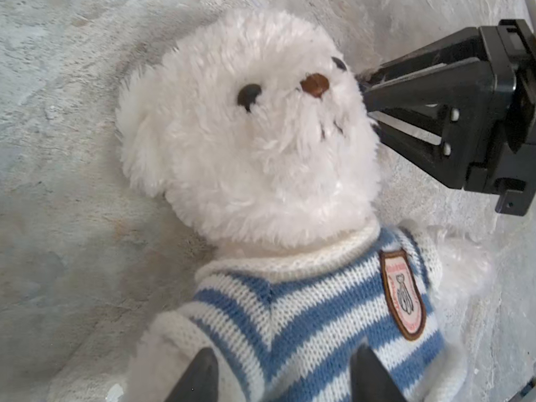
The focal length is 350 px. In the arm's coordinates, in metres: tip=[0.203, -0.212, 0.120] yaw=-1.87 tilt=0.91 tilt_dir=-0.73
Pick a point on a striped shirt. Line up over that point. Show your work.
Striped shirt: pixel (285, 329)
Spot straight below the gripper: (236, 352)
Offset right in the picture ~ 0.020 m
Offset up in the picture ~ 0.005 m
Picture right, in the arm's axes = (cos(yaw), sin(yaw)) = (cos(-1.87), sin(-1.87)) = (-0.295, -0.956)
Picture up, in the arm's axes = (-sin(yaw), cos(yaw)) = (0.956, -0.295)
Move = offset right * picture right + offset up * picture up = 0.020 * (-0.295, -0.956) + 0.005 * (0.956, -0.295) = (-0.001, -0.021) m
Target = tip + move = (0.203, -0.212) + (-0.001, -0.021) = (0.202, -0.233) m
Length of the move = sqrt((-0.001)**2 + (-0.021)**2) = 0.021 m
Already lined up (within 0.02 m)? 0.021 >= 0.02, so no
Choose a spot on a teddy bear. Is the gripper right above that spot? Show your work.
Teddy bear: pixel (246, 126)
Spot straight below the gripper: (236, 352)
Offset right in the picture ~ 0.005 m
Offset up in the picture ~ 0.083 m
Picture right, in the arm's axes = (cos(yaw), sin(yaw)) = (cos(-1.87), sin(-1.87)) = (-0.295, -0.956)
Picture up, in the arm's axes = (-sin(yaw), cos(yaw)) = (0.956, -0.295)
Move = offset right * picture right + offset up * picture up = 0.005 * (-0.295, -0.956) + 0.083 * (0.956, -0.295) = (0.078, -0.029) m
Target = tip + move = (0.203, -0.212) + (0.078, -0.029) = (0.281, -0.241) m
Length of the move = sqrt(0.078**2 + (-0.029)**2) = 0.083 m
Lined up (within 0.02 m)? 0.083 >= 0.02, so no
